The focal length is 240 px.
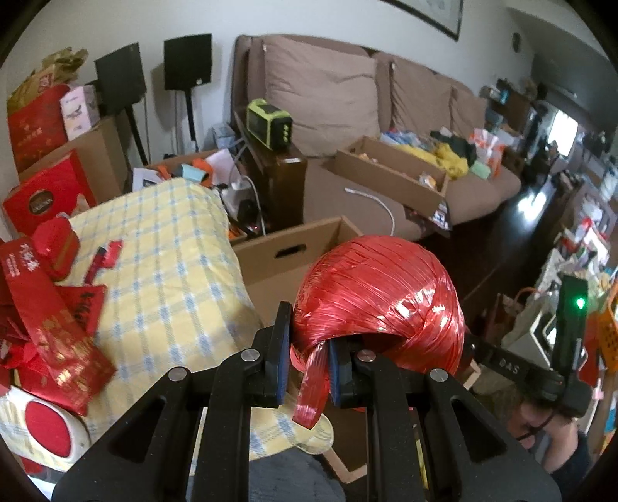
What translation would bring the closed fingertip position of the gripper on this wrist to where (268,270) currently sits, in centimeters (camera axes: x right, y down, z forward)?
(-7.9, 0.9, 34.5)

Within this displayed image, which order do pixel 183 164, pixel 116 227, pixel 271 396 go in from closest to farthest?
pixel 271 396, pixel 116 227, pixel 183 164

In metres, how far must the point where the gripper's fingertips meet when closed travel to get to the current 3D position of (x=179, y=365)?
0.133

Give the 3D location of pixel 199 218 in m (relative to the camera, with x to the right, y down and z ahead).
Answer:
(-0.146, -0.041, 0.300)

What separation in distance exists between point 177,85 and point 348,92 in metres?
0.683

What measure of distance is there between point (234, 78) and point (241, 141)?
0.370 meters

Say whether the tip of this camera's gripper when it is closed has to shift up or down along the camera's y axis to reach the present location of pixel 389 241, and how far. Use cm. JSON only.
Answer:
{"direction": "up", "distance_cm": 3.8}

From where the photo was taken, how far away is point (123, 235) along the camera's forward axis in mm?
265

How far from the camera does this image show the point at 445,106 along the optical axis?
43.71 inches

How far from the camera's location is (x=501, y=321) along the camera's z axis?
0.726 meters

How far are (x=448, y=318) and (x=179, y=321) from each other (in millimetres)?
216

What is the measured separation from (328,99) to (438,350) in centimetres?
93.2

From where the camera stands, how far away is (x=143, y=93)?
54.5 cm

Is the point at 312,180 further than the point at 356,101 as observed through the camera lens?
No

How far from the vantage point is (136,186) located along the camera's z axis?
55.6cm

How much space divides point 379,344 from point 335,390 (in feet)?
0.105

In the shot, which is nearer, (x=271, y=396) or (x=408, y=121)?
(x=271, y=396)

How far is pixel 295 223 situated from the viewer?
578 mm

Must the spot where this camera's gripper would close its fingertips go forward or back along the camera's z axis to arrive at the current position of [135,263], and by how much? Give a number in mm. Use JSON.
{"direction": "forward", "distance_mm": 105}

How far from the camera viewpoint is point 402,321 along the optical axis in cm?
8.4

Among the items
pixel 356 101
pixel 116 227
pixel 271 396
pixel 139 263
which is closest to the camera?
pixel 271 396

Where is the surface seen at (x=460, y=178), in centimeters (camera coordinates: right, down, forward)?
(72.3, -33.0, 92.4)

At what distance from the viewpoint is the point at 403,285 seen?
3.55 inches

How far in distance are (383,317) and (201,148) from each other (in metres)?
1.210

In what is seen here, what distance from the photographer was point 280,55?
0.666 m

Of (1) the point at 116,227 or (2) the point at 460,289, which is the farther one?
(2) the point at 460,289

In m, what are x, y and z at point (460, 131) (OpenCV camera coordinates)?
(1.032, -0.787, 1.223)
